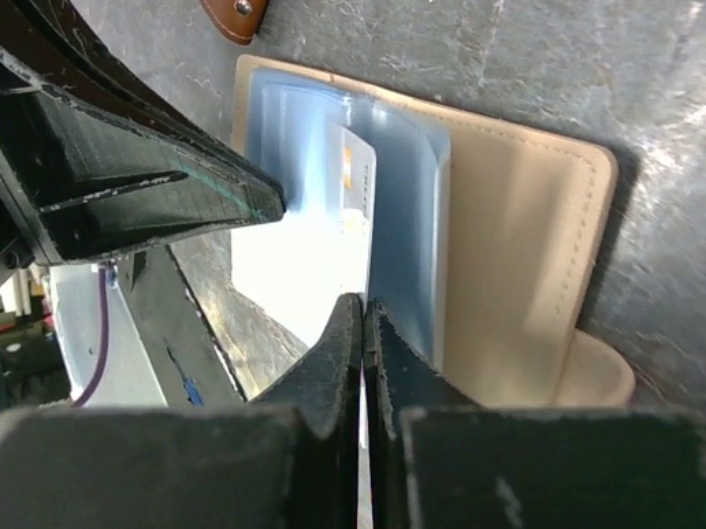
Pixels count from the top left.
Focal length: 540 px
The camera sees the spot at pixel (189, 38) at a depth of twenty-seven centimetres.
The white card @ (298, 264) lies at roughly twenty centimetres from the camera.
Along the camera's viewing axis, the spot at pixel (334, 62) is seventeen centimetres out.
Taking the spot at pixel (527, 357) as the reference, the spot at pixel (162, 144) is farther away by five centimetres.
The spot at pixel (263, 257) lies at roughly twenty-three centimetres from the camera.
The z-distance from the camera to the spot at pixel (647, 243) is ten centimetres.
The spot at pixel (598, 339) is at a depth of eleven centimetres.
